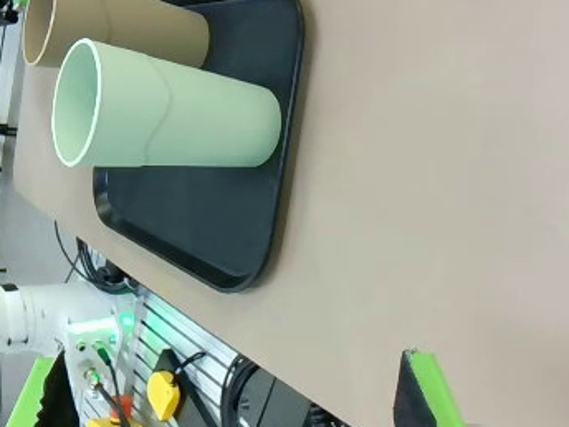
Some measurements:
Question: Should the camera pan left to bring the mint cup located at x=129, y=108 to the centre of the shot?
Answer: yes

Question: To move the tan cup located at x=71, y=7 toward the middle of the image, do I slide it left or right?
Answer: right

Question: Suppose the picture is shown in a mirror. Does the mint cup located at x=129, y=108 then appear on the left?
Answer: no

